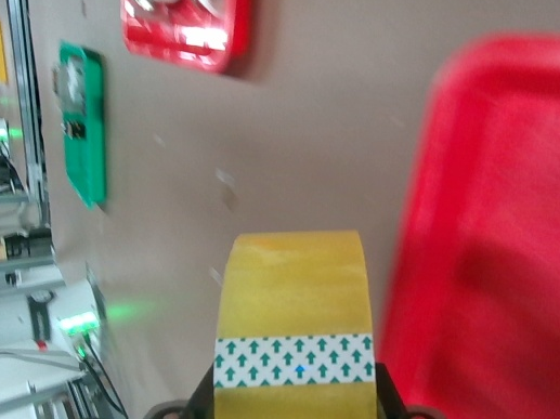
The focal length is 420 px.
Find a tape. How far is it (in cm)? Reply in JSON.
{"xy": [294, 361], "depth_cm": 13.1}
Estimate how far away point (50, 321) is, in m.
1.049
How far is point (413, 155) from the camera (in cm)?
27.8
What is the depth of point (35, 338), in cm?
105.0
